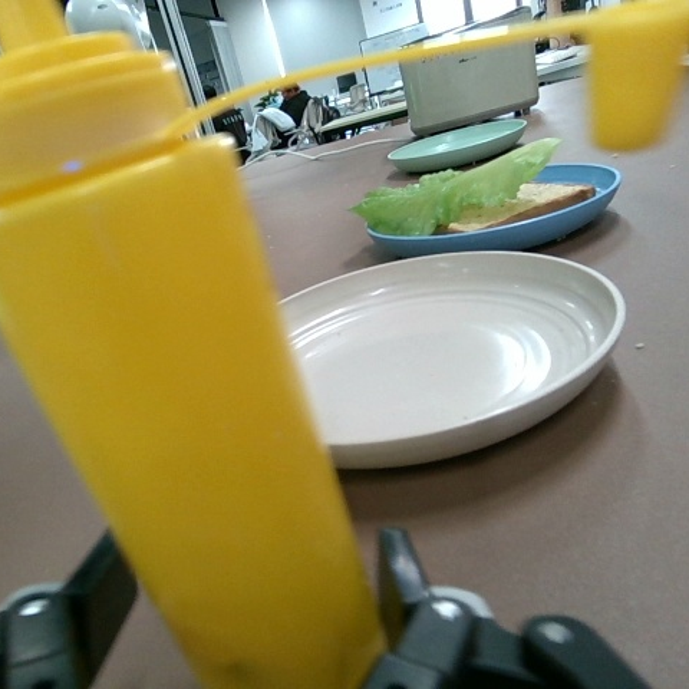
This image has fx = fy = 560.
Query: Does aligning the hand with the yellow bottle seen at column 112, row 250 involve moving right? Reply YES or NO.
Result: NO.
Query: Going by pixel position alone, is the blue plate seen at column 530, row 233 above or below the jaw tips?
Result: Above.
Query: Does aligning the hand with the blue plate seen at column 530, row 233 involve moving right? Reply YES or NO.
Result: YES.
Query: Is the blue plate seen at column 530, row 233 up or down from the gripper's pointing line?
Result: up
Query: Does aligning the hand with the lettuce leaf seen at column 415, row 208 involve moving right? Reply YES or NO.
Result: YES.
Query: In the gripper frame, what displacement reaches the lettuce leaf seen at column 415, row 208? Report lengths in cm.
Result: right: 11.1, up: 13.8, forward: 30.6
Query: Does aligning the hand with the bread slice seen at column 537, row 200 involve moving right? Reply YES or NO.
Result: YES.
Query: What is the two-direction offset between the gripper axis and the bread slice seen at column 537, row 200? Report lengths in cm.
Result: right: 19.8, up: 14.1
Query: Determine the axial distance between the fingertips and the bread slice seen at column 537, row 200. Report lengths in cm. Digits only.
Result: 27.7
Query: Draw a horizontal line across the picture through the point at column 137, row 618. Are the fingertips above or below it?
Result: Above.
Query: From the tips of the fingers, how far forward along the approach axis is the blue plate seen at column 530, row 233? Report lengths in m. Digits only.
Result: 0.221
